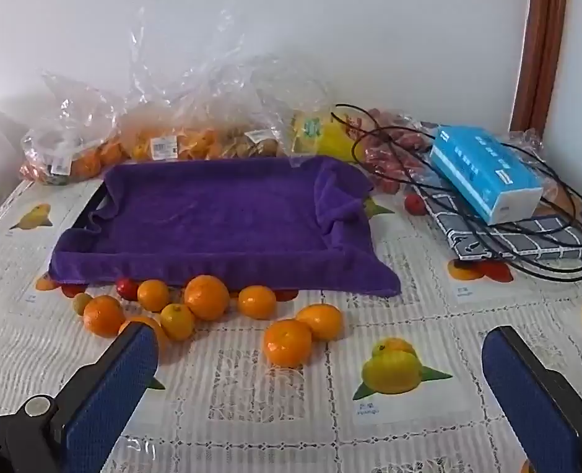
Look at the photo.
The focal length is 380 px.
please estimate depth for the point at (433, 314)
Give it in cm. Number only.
34.9
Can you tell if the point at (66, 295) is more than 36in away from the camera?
no
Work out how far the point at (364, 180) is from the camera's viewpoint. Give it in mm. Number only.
504
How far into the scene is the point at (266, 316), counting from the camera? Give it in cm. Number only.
35.1
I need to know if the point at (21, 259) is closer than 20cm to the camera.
no
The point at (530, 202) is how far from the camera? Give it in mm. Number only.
421
